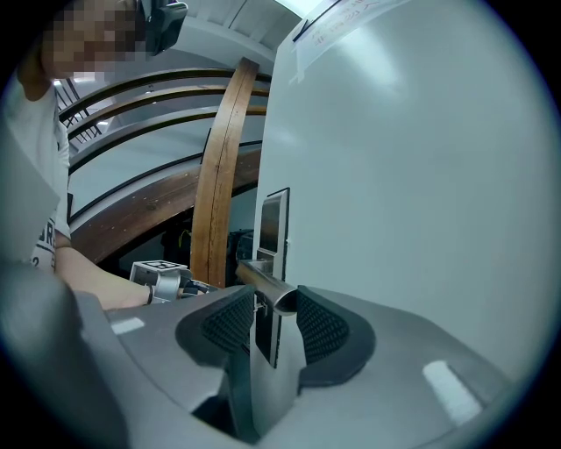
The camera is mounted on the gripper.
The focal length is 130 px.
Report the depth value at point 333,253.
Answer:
13.0 centimeters
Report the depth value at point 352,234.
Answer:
11.4 centimeters
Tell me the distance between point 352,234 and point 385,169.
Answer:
6.4 centimeters
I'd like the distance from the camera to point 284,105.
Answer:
24.6 centimeters
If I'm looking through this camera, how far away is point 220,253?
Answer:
55.8 centimeters
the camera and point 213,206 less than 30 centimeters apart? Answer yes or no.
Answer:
No
